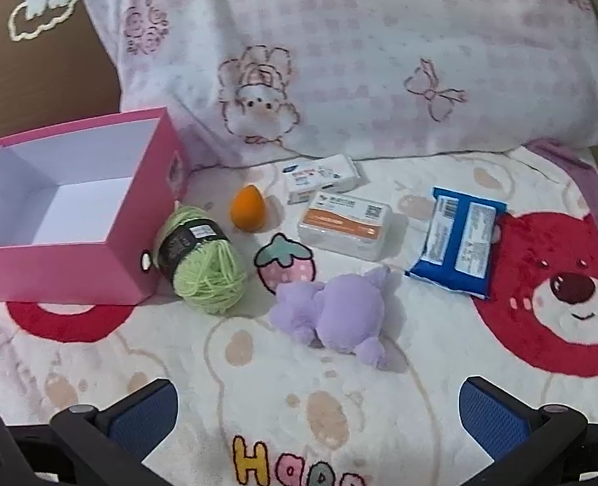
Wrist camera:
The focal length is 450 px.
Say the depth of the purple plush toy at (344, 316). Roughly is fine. 38 centimetres
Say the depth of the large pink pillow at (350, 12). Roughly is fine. 48 centimetres
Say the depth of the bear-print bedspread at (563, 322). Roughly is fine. 37 centimetres
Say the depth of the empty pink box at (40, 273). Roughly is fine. 42 centimetres
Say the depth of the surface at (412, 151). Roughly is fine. 54 centimetres
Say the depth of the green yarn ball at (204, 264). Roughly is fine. 40 centimetres
